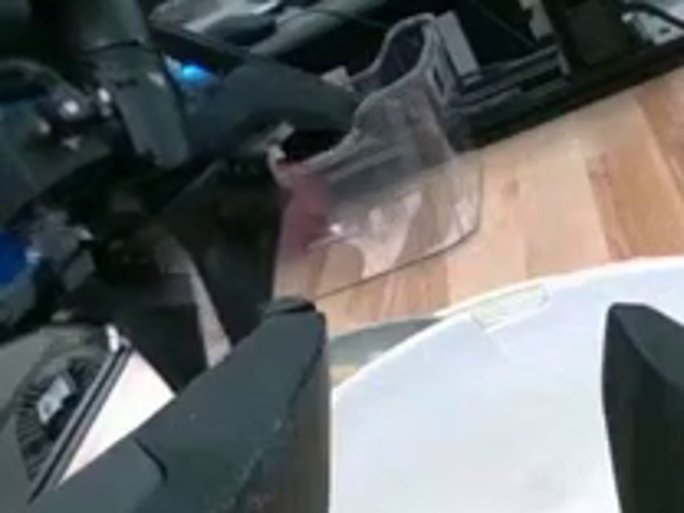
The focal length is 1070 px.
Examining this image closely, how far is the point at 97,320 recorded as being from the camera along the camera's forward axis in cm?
46.5

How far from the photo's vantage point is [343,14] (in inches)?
50.04

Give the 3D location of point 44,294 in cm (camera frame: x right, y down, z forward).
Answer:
(-13.0, 1.6, 47.1)

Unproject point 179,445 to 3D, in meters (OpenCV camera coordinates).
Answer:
(-0.011, 0.013, 0.075)

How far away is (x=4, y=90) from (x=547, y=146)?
16.33 inches

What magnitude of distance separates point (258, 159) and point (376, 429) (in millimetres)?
150

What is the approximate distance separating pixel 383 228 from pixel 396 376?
0.360 m

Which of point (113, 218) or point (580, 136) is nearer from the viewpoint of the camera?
point (113, 218)

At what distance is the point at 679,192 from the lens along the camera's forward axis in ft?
1.904

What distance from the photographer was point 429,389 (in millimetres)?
336

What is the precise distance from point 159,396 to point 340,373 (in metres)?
0.143

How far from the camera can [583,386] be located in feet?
1.101

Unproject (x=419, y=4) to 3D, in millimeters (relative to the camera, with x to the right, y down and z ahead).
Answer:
(92, -296, 1232)

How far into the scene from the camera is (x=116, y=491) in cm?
6.9

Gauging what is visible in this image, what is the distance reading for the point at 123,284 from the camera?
45.1 cm

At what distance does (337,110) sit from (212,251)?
0.255 feet

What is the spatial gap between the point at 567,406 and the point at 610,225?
265 millimetres

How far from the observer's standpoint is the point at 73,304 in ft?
1.499

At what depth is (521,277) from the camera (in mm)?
578
